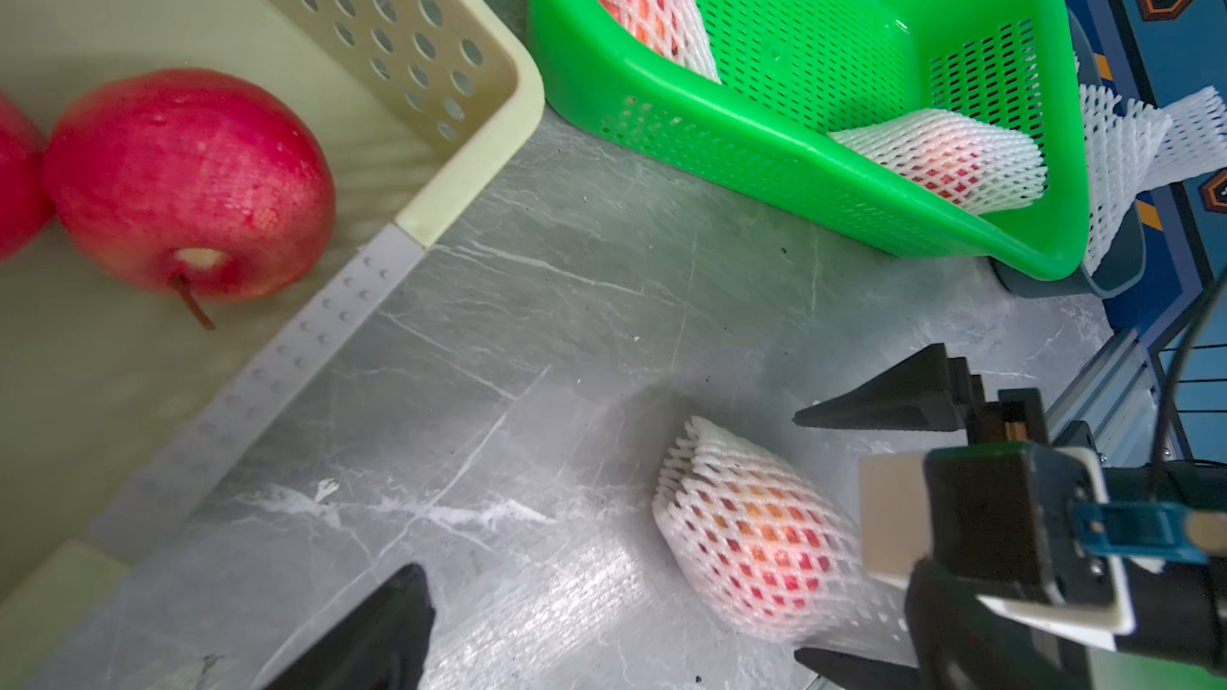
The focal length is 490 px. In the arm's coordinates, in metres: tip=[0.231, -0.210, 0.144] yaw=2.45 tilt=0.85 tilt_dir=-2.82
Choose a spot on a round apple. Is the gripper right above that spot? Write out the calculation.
Round apple: at (188, 181)
Spot straight below the gripper: (511, 503)
Error right in the image ≈ -0.099 m
Error up in the image ≈ 0.085 m
Image right, in the arm's axes = (cos(yaw), sin(yaw)) = (cos(2.45), sin(2.45)) = (-0.770, 0.638)
Image up, in the arm's axes = (-sin(yaw), cos(yaw)) = (-0.638, -0.770)
Move = error right × image right + error up × image up = -0.099 × (-0.770, 0.638) + 0.085 × (-0.638, -0.770) = (0.022, -0.129) m
New position = tip + move = (0.231, -0.210) + (0.022, -0.129) = (0.253, -0.339) m
Distance to move = √(0.022² + (-0.129)²) = 0.131 m
Lined up (within 0.02 m)? 0.131 ≥ 0.02, so no
